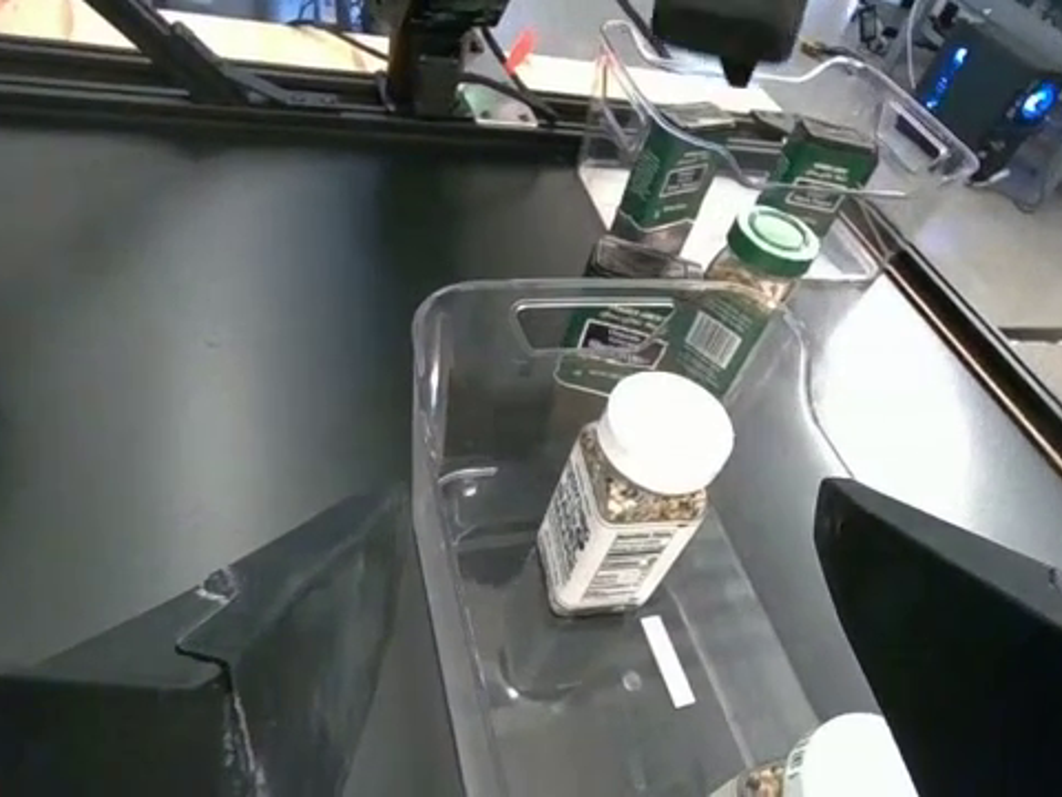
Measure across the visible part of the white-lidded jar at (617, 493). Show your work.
Real size ≈ 5.3 cm
Edge pixels: (565, 472), (697, 527)
Apparent size = sqrt((697 - 565)^2 + (527 - 472)^2) = 143 px
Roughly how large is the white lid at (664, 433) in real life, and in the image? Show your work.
Real size ≈ 4.4 cm
Edge pixels: (606, 404), (724, 463)
Apparent size = sqrt((724 - 606)^2 + (463 - 404)^2) = 132 px
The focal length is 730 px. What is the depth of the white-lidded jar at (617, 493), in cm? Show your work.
Depth = focal length * real size / apparent size = 730 * 5.3 / 143 = 27.1 cm
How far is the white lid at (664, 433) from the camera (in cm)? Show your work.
Depth = focal length * real size / apparent size = 730 * 4.4 / 132 = 24.3 cm
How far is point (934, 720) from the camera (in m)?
0.080
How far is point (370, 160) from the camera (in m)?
0.516
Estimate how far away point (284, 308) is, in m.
0.395
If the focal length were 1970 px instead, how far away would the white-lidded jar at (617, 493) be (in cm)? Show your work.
Depth = focal length * real size / apparent size = 1970 * 5.3 / 143 = 73.0 cm
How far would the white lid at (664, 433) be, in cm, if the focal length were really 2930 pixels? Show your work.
Depth = focal length * real size / apparent size = 2930 * 4.4 / 132 = 97.7 cm
